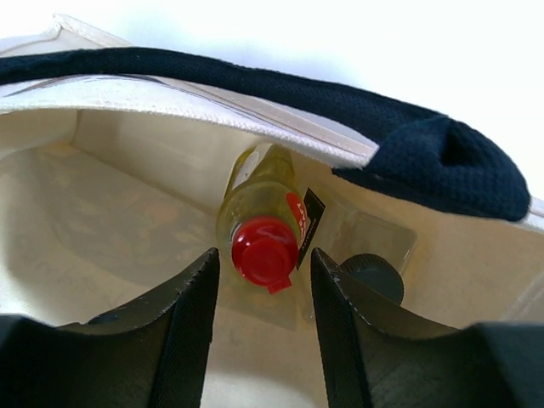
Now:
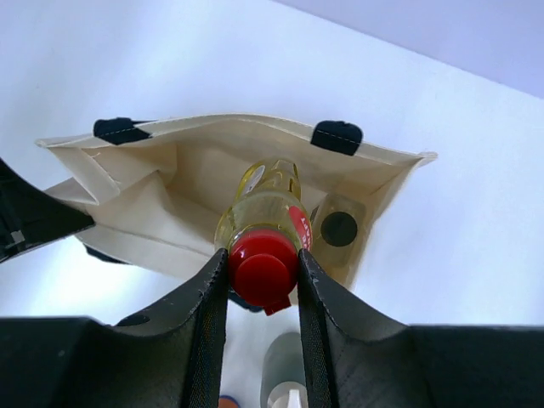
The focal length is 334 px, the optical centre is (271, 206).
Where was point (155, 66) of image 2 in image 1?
out of view
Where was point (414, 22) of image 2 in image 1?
out of view
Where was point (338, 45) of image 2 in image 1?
out of view
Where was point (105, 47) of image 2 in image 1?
out of view
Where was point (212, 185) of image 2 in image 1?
[145, 138]
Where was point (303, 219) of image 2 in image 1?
moved
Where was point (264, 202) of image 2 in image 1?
moved
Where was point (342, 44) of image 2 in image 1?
out of view
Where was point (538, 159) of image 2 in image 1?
out of view
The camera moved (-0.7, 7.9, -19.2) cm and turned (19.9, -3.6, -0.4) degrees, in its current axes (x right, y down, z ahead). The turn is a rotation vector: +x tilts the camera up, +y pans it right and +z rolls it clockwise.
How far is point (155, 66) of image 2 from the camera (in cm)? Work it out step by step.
Match in image 1: out of view, so can't triangulate
Estimated depth ≈ 54.5 cm
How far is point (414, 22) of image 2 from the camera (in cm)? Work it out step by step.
Match in image 1: out of view, so can't triangulate
Estimated depth ≈ 48.8 cm
